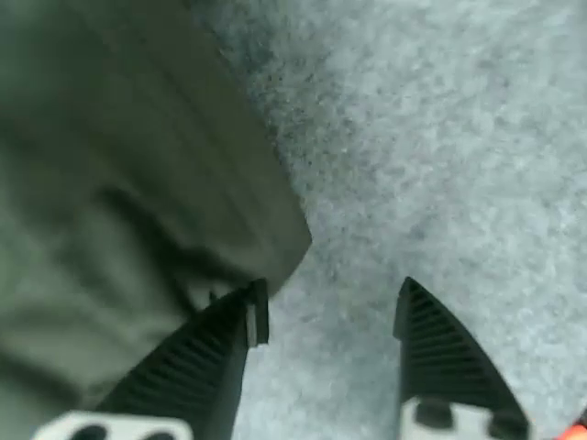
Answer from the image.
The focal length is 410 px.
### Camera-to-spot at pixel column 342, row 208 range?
155 millimeters.

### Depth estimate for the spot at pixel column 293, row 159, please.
147 millimeters.

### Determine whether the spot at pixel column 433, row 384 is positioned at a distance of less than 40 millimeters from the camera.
No.

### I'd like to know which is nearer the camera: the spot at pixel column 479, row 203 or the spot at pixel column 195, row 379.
The spot at pixel column 195, row 379.

